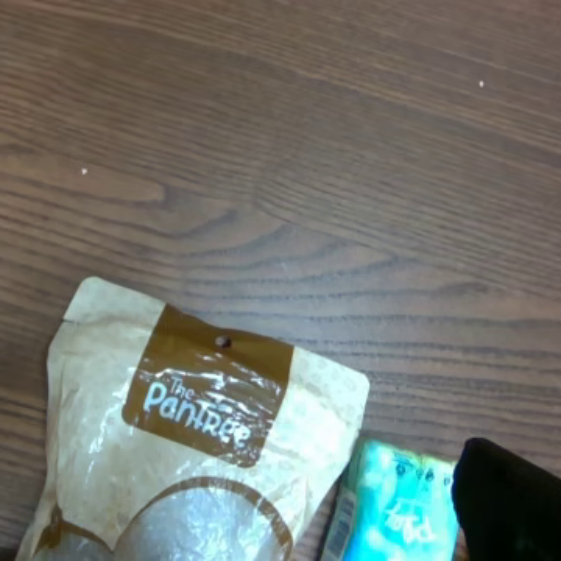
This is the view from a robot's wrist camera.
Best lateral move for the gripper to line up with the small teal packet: right.
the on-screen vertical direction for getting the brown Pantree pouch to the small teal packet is down
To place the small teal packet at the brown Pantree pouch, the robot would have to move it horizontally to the left in the image.
